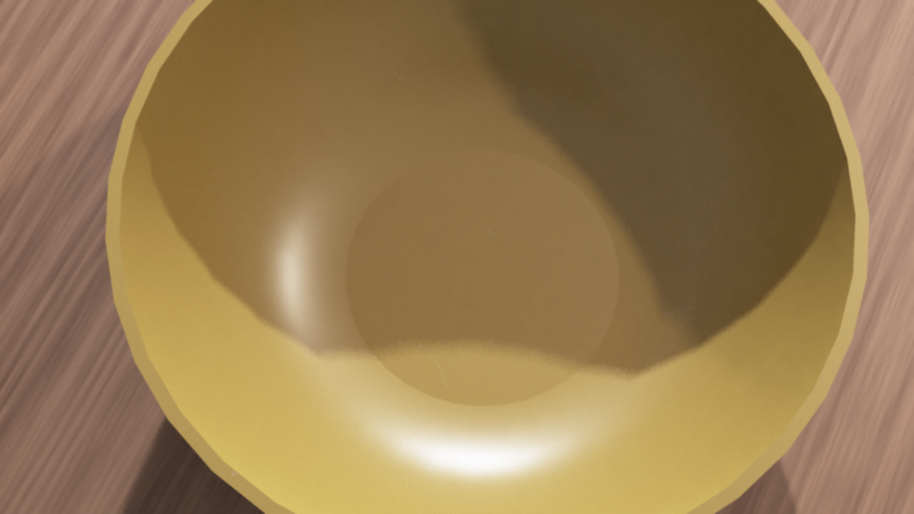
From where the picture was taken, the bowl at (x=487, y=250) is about 381 millimetres away.
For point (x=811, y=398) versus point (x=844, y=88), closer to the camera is point (x=811, y=398).
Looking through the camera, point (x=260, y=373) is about 355 millimetres away.
